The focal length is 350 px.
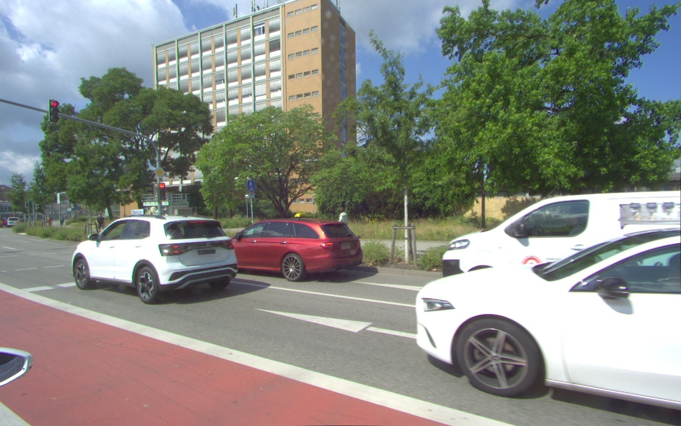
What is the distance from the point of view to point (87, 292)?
719 centimetres

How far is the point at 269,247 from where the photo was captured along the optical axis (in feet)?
28.7

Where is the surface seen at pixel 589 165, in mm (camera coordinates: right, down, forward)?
(11067, -2294, 15514)

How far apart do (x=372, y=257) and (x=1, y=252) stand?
17435 millimetres

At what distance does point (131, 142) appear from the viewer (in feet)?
174

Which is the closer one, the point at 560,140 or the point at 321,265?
the point at 321,265

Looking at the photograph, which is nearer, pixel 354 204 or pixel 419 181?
pixel 419 181

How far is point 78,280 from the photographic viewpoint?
25.6ft

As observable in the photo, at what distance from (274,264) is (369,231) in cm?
1007

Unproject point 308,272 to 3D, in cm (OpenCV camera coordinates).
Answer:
(-76, 119, 819)

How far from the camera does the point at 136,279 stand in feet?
21.3

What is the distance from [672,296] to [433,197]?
24702 mm

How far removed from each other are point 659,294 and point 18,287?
11.1 m

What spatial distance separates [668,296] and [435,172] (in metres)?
25.1

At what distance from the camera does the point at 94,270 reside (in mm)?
7354

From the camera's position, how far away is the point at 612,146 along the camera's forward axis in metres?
14.5

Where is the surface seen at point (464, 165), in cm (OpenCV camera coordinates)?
(559, -236, 1581)

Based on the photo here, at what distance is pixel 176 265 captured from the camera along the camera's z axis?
20.2 ft

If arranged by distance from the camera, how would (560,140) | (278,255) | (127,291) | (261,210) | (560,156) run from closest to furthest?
(127,291)
(278,255)
(560,156)
(560,140)
(261,210)

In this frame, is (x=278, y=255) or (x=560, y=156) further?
(x=560, y=156)

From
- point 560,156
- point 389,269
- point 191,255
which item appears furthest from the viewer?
point 560,156

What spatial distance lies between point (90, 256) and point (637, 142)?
18.9 metres

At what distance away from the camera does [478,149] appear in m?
14.2
